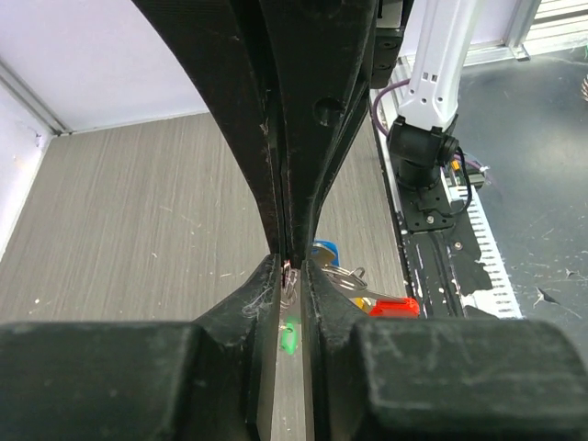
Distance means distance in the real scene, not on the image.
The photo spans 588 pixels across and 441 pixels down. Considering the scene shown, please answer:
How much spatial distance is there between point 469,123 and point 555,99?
0.15 meters

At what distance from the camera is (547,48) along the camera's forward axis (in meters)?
0.69

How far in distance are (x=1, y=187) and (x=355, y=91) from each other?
2.696 ft

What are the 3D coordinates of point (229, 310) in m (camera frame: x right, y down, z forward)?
(-0.016, 0.022, 0.088)

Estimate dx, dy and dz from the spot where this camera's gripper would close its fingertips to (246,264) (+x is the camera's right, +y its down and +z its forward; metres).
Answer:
(-0.072, 0.048, 0.413)

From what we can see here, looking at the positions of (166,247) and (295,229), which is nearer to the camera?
(295,229)

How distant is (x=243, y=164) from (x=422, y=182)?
1.589ft

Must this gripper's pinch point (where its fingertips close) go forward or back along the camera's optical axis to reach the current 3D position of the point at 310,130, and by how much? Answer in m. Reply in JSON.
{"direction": "back", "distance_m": 0.049}

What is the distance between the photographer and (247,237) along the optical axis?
1.927 feet

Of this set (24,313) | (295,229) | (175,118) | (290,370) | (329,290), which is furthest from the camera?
(175,118)

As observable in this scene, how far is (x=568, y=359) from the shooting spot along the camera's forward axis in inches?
1.29

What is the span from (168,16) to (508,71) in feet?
2.56

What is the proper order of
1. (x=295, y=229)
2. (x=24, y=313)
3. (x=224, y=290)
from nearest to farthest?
(x=295, y=229) → (x=224, y=290) → (x=24, y=313)

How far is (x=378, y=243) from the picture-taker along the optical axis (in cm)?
54.4

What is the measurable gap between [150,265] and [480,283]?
0.50 m

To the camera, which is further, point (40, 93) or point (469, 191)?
point (40, 93)

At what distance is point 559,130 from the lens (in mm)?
589

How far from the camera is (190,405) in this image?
4.0cm

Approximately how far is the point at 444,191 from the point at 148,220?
1.648 feet

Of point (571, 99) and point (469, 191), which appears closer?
point (469, 191)

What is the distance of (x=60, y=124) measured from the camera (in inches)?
32.91

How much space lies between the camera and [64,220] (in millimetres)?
674

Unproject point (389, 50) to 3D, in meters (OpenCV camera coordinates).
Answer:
(0.031, -0.057, 0.118)

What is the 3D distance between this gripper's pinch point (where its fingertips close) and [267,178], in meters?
0.04

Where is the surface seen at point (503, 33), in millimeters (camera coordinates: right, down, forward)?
(412, -370, 698)

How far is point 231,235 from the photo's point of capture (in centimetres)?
59.5

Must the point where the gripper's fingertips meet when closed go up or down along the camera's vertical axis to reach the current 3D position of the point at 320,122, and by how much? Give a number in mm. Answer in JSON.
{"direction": "up", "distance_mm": 44}
